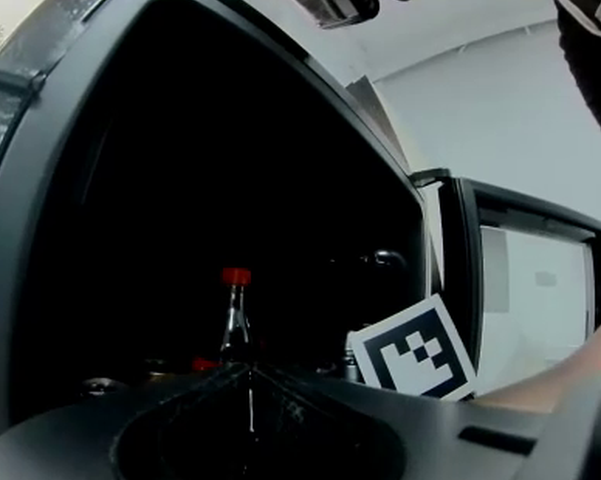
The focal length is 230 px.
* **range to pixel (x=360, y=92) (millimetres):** 945
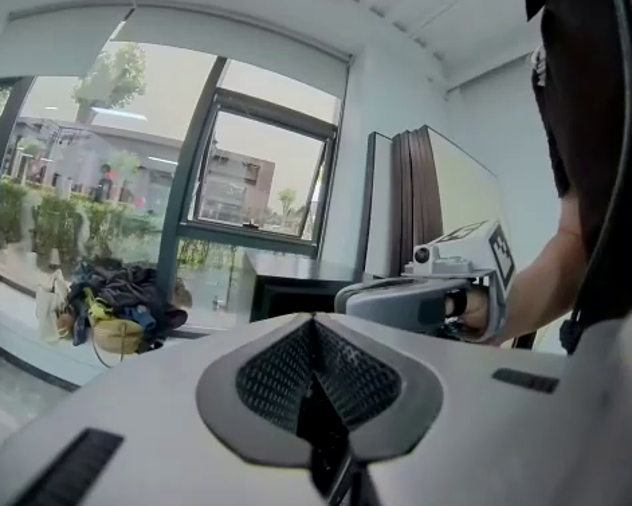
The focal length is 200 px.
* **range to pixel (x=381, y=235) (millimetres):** 1049
